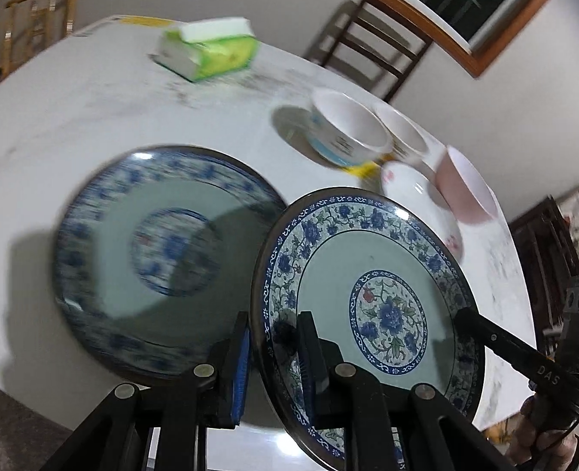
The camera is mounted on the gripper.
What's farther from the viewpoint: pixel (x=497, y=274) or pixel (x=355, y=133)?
Pixel (x=497, y=274)
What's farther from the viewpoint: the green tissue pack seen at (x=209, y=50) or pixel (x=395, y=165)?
Pixel (x=395, y=165)
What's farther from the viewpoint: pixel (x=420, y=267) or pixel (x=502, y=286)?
Pixel (x=502, y=286)
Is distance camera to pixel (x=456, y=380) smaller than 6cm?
No
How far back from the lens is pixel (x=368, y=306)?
15.6cm
